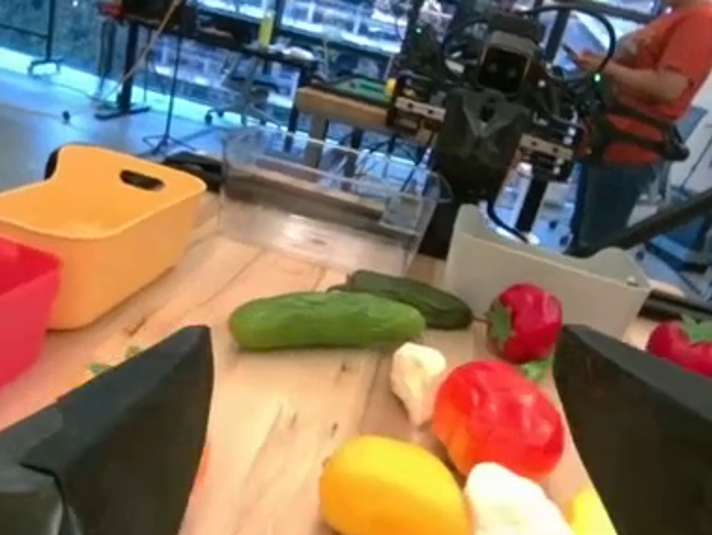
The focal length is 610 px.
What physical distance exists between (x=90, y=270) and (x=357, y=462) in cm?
21.8

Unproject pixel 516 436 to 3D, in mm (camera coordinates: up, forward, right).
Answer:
(-96, 350, 91)

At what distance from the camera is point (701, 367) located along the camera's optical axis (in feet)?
1.76

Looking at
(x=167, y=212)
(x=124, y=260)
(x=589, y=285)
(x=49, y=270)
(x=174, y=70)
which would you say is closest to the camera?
(x=49, y=270)

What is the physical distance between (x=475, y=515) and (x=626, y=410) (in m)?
0.23

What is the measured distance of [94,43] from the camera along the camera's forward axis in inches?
169.96

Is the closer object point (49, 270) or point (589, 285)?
point (49, 270)

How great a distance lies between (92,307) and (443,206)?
17.92 inches

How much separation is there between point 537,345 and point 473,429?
0.19m

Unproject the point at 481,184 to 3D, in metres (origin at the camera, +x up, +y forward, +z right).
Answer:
(0.099, 0.722, 0.147)

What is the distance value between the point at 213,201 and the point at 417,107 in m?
0.30

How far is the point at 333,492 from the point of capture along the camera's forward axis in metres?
0.29

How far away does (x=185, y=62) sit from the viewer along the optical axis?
4088 mm

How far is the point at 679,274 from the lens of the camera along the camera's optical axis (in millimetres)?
3716

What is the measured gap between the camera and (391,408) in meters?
0.43

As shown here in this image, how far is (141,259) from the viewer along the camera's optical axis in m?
0.45

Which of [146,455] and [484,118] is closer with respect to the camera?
[146,455]

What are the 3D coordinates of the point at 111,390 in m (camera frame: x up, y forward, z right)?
(-0.016, 0.078, -0.032)

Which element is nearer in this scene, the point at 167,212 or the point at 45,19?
the point at 167,212

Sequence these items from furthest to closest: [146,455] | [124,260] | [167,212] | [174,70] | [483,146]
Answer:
[174,70] > [483,146] > [167,212] > [124,260] > [146,455]

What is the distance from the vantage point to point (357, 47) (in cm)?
387.7

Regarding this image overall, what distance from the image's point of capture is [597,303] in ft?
1.86

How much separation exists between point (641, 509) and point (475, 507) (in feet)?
0.76
